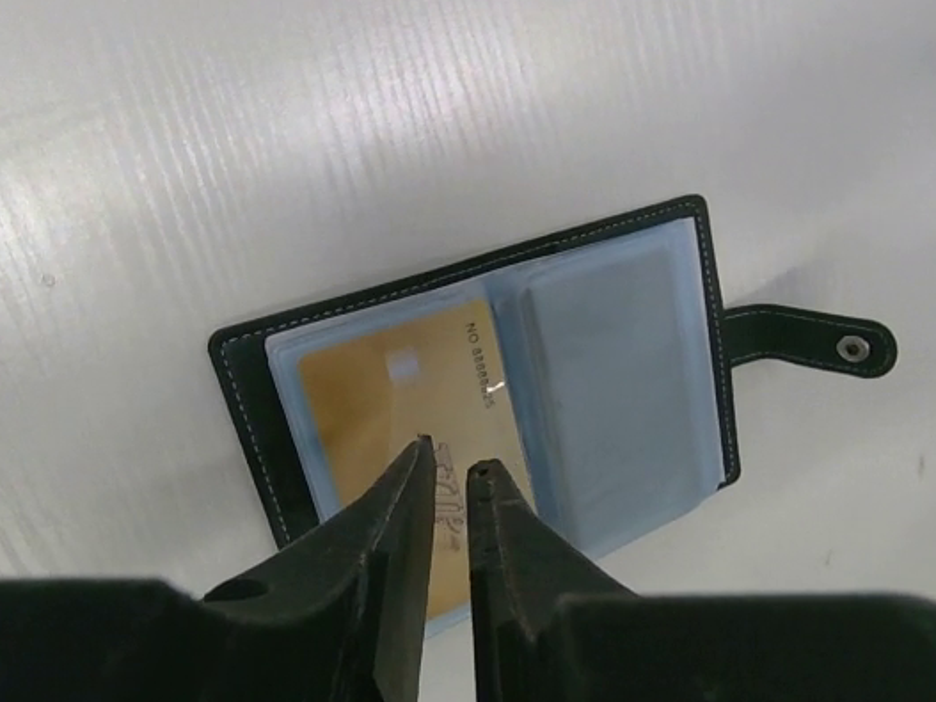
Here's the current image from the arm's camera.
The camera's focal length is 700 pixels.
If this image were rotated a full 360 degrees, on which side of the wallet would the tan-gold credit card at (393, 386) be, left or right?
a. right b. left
b. left

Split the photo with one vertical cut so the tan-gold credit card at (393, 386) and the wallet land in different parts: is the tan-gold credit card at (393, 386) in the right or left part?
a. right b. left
b. left

